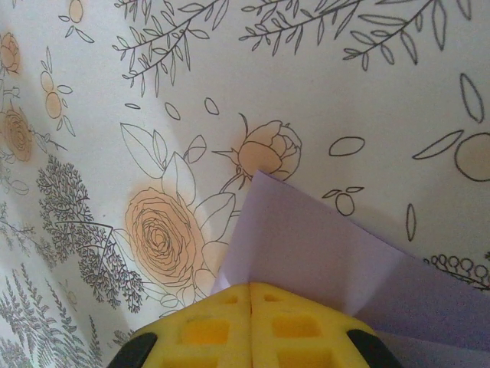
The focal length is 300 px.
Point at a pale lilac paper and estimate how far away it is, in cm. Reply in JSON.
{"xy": [293, 244], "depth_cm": 8.1}
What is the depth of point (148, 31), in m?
0.092
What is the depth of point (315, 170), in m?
0.074
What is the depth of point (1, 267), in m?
0.212
